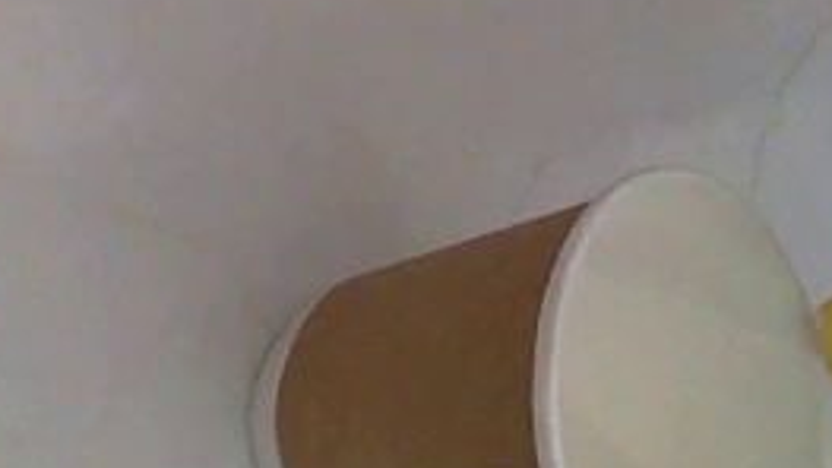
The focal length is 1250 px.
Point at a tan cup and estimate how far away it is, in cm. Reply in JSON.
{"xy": [552, 422], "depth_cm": 19.0}
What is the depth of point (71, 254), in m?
0.245
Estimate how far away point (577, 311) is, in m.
0.197
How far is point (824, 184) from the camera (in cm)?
44.6
